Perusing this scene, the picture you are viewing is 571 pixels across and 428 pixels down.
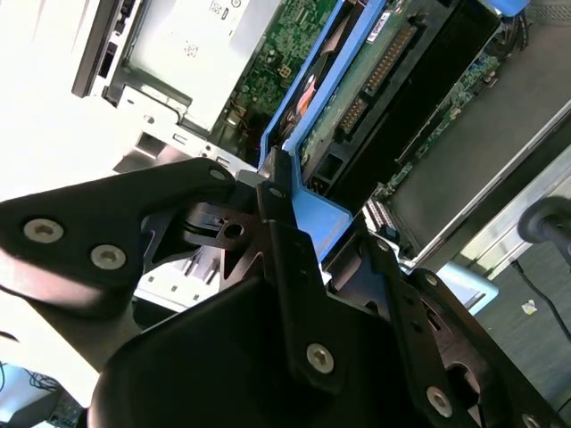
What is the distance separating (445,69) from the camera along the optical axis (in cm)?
12.2

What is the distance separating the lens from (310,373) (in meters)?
0.06

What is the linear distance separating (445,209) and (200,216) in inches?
12.16

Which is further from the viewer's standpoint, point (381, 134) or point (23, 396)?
point (23, 396)

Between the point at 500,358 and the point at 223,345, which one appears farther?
the point at 500,358

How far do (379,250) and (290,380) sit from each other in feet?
0.24

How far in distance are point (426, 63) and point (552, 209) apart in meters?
0.53

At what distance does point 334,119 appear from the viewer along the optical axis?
143 millimetres

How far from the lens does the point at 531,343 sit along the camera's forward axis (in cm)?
197.1

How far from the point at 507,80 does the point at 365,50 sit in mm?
330

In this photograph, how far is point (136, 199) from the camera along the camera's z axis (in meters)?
0.09

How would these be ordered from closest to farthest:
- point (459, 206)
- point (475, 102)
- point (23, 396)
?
point (459, 206) < point (475, 102) < point (23, 396)

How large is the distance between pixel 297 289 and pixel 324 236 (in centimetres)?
6.5

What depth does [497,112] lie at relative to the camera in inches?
14.42

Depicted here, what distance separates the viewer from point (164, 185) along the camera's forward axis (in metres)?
0.10

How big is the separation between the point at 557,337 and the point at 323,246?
245.9 centimetres

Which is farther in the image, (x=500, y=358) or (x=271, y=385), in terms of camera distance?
(x=500, y=358)

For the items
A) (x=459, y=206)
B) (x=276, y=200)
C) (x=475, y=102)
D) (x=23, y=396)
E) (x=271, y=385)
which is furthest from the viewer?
(x=23, y=396)

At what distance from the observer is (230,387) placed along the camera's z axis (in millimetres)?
61

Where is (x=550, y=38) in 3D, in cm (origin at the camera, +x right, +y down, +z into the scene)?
(26.9, -17.4, 35.4)

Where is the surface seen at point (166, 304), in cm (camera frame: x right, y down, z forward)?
(-20.0, 15.9, 59.8)

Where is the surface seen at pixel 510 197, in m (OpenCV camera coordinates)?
(0.204, -0.012, 0.316)

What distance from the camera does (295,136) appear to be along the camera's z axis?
0.561 feet
